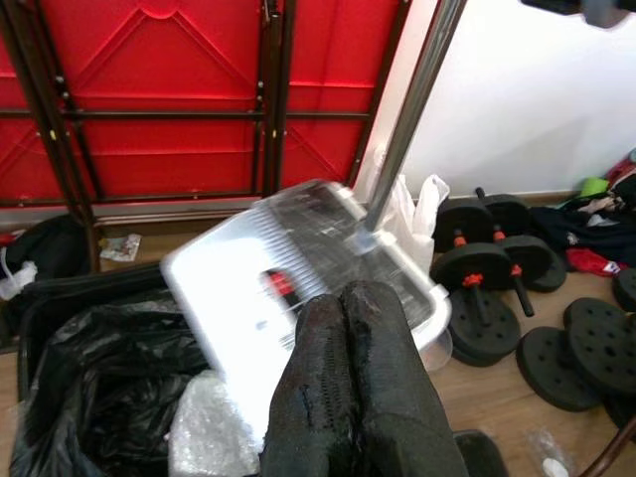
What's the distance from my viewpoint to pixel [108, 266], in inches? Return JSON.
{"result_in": 38.3}
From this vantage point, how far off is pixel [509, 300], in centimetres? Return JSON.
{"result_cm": 115.2}
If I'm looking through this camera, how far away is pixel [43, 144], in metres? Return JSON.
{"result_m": 0.674}
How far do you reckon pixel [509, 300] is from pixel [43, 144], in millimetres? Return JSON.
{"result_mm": 1161}
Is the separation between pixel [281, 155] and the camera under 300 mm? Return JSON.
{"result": false}
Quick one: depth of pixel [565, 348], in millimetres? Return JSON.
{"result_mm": 1012}
